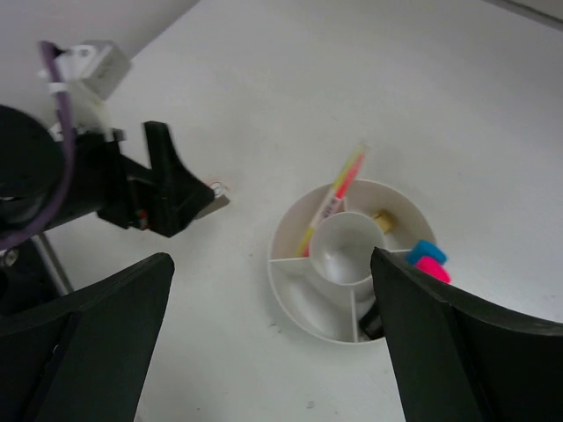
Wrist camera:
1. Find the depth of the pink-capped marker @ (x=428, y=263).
0.261 metres
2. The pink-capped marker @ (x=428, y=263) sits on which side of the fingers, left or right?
right
